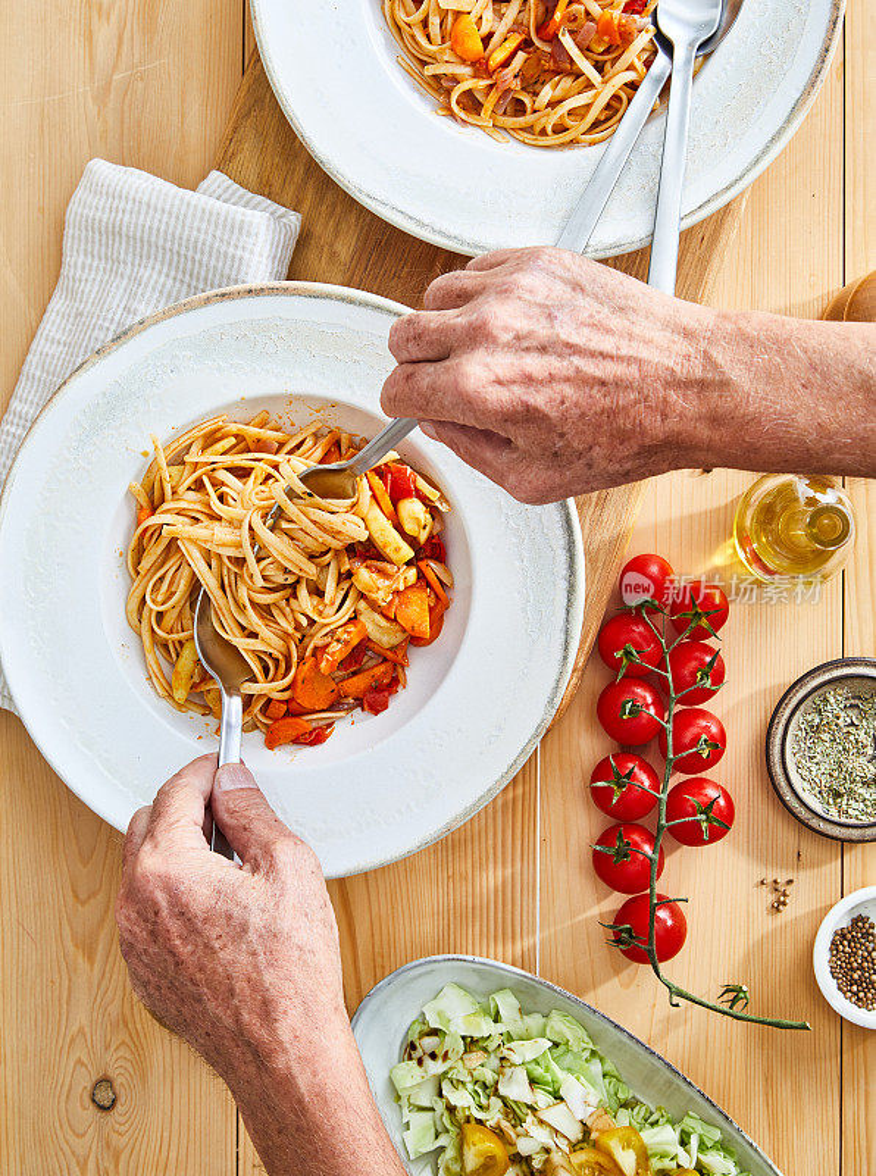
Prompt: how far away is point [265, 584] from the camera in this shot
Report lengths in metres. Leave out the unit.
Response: 0.690

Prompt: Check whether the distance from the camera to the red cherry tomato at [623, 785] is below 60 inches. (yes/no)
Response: yes

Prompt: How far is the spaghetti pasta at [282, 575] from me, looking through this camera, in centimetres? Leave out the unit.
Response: 68.9

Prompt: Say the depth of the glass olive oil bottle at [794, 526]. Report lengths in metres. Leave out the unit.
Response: 0.733

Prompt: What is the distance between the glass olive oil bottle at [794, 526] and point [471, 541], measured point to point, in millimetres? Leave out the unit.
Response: 171

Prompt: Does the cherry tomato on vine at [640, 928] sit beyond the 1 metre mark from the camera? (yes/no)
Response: no

